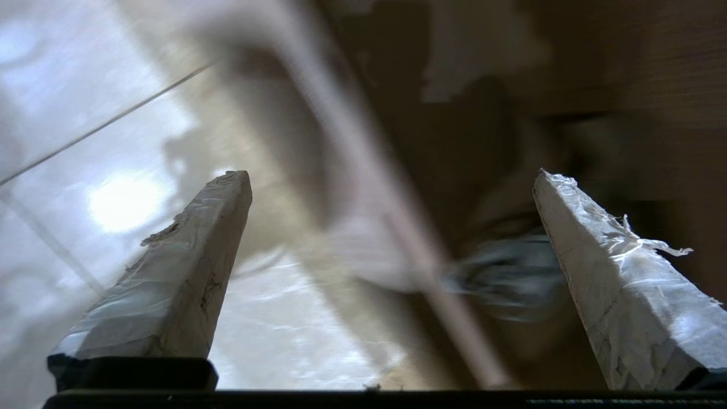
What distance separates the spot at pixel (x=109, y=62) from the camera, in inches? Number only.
16.1
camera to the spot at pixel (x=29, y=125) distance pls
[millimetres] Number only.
398
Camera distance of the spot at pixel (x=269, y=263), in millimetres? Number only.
506
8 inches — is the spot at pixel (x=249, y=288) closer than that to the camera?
no
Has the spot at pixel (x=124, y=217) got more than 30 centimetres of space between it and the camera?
yes
